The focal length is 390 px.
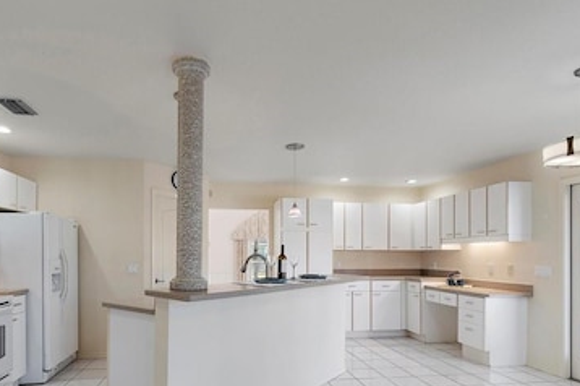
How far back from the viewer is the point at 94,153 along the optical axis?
4.71 m

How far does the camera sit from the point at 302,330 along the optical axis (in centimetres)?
363

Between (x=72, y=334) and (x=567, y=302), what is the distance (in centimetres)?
578

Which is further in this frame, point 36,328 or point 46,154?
point 46,154

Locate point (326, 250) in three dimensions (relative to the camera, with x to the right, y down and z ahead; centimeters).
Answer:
(58, 102, 646)

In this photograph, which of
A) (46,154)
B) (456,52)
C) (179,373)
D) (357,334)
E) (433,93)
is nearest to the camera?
(179,373)

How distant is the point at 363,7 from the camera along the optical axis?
223cm

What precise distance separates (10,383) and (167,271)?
2.39 meters

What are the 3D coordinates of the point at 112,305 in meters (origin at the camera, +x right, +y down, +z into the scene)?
(-1.30, 0.83, 2.62)

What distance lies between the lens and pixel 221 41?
8.12ft

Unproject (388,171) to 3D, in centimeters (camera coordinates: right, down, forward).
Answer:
(144, -26, 608)

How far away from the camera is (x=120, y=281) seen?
15.7 ft

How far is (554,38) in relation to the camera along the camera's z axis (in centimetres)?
257

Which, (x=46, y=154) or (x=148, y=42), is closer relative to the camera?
(x=148, y=42)

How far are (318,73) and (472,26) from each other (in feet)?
3.19

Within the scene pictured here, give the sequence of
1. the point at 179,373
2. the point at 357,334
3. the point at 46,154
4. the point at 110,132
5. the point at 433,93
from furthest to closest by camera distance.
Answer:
the point at 357,334
the point at 46,154
the point at 110,132
the point at 433,93
the point at 179,373

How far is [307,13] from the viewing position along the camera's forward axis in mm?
2263

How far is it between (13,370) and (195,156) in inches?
111

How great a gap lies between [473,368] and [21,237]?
5424 mm

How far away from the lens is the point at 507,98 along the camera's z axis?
136 inches

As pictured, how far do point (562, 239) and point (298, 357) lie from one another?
331 cm

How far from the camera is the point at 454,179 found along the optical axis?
6.62 metres

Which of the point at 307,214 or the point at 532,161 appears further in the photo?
the point at 307,214
